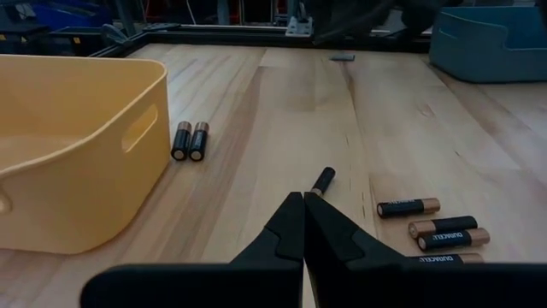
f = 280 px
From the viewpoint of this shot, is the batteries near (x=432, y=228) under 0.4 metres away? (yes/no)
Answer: yes
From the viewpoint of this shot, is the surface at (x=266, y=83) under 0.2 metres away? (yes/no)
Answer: no
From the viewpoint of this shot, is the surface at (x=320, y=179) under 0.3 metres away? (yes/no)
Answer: yes
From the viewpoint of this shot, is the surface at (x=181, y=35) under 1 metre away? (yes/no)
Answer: yes
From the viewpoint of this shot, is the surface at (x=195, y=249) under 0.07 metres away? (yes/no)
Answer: no
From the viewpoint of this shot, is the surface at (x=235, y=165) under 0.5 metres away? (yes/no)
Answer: yes
